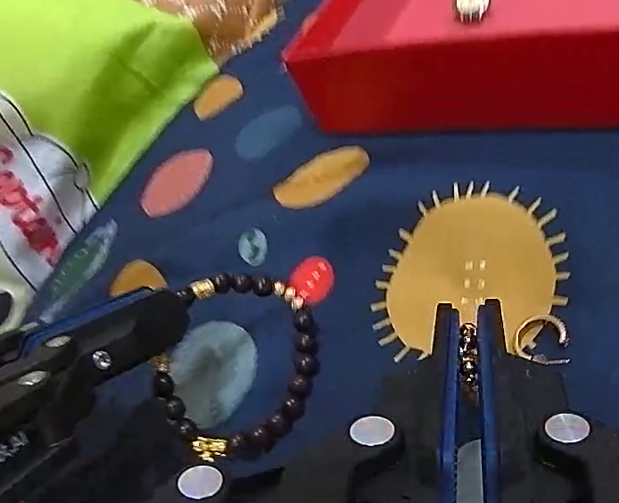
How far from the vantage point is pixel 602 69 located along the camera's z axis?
0.17 metres

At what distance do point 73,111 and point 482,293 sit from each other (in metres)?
0.28

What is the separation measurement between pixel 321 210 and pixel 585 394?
0.446 ft

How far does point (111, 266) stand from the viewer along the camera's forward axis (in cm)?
29.4

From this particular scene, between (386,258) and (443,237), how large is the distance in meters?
0.02

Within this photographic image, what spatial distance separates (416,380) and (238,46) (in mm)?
370

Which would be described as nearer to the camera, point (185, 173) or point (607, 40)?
point (607, 40)

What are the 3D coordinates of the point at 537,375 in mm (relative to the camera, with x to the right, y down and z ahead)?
(39, 23, 91)

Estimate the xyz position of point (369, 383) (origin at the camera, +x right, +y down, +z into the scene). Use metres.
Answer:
(0.019, 0.045, 0.184)

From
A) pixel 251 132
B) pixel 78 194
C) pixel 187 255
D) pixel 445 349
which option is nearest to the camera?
pixel 445 349

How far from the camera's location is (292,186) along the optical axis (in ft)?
0.86

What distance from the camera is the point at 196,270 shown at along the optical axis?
0.844 ft

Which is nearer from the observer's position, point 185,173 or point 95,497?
point 95,497

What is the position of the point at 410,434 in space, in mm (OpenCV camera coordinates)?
(15, 29, 83)

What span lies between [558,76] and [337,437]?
0.16m

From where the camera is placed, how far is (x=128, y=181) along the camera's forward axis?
348 millimetres

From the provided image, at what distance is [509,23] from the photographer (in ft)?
0.88

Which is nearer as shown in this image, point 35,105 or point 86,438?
point 86,438

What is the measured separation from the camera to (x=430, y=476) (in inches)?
2.96

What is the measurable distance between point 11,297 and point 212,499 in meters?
0.32

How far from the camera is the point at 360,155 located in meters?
0.25

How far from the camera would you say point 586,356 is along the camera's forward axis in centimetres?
15.1

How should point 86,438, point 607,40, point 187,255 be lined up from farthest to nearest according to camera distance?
point 187,255 > point 86,438 > point 607,40
